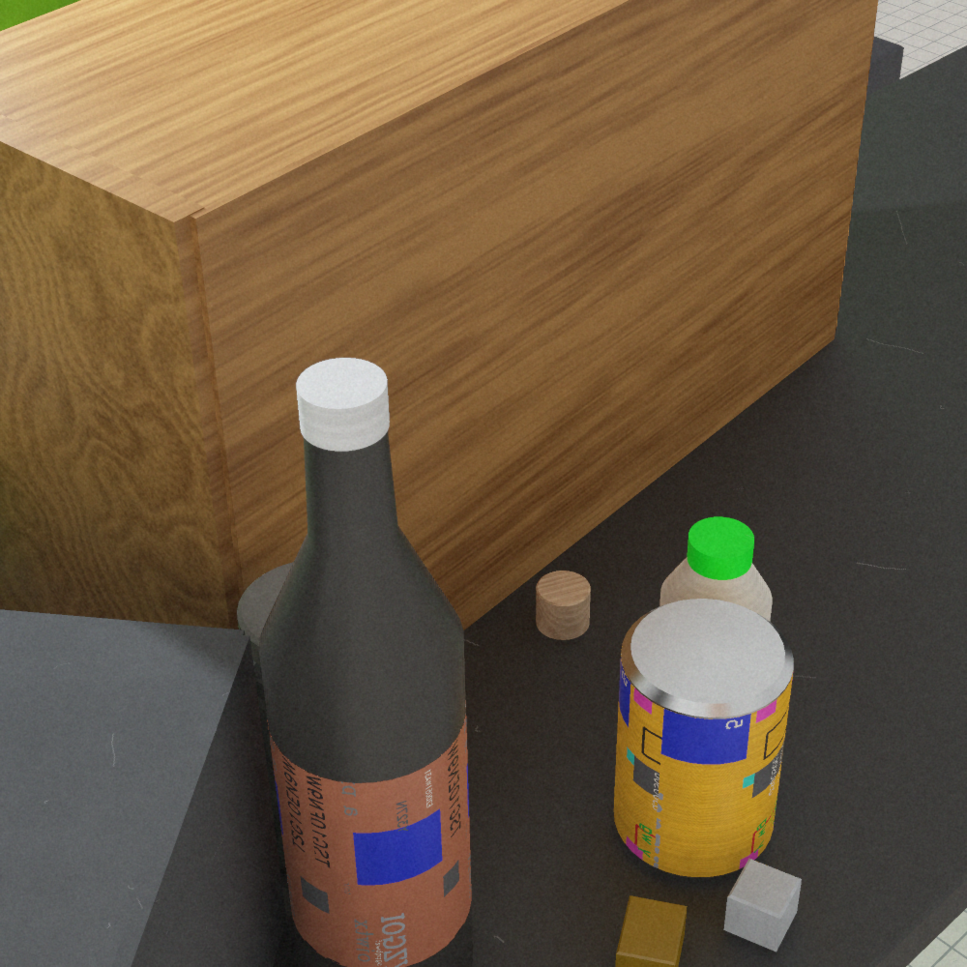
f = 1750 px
Which one's nearer, the bottle located at <366, 706> or the can located at <700, 736>?

bottle

quick q: the surface at <486, 694> farther from cam than the cube located at <762, 904>? Reply YES or NO.

YES

More than 0.7m between the camera and the surface at <917, 144>? Reply YES or NO.

YES

Straight-line distance, the cube located at <762, 904> to the can located at <700, 736> (m)? Leave out the unit.

0.082

the surface at <911, 539> vs the surface at <417, 927>, which is further away

surface at <911, 539>

Between the surface at <414, 539> and the block located at <651, 934>, what's closest to the camera?

block located at <651, 934>

Calculate the distance from the bottle located at <366, 706> to the block located at <651, 934>. Give it in m. Leave out the unit.

0.202

If I'm looking through this camera, how far away is the surface at <479, 780> (m)? Leave out the unit.

0.841

